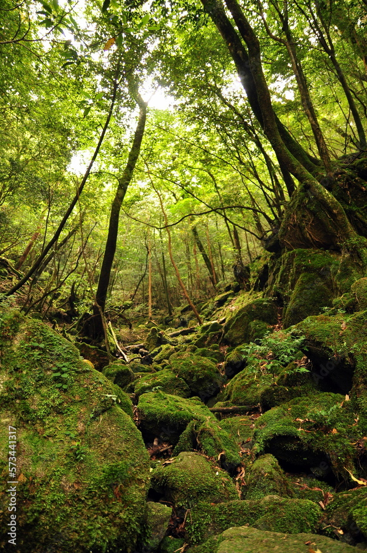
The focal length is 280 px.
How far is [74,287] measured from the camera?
1294 centimetres

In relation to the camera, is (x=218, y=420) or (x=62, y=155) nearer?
(x=218, y=420)

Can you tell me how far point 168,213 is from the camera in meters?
21.7

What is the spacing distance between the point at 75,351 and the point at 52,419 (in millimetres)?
939

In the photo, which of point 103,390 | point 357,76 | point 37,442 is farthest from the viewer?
point 357,76

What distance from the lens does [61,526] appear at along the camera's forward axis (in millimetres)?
2182

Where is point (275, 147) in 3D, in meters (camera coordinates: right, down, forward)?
(2.82, -3.95, 8.48)

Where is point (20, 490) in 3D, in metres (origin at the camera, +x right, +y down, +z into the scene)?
(-1.30, 1.71, 2.21)

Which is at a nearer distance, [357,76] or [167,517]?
[167,517]

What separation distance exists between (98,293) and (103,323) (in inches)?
55.3

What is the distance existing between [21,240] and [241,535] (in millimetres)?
14602

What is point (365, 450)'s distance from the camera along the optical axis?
10.3 feet

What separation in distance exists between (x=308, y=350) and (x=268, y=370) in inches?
59.2

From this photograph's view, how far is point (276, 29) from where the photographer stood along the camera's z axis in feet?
34.7

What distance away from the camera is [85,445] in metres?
2.73

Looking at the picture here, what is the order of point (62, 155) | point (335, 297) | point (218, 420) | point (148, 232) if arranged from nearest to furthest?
point (218, 420), point (335, 297), point (62, 155), point (148, 232)

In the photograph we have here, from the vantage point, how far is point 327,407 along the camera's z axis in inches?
157

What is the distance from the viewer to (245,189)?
49.4 ft

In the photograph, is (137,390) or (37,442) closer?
(37,442)

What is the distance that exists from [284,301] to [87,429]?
7.35 metres

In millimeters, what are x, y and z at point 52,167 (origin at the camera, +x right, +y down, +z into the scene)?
(-5118, -4252, 10844)

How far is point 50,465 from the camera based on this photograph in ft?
8.10

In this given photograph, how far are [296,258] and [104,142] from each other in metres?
8.32
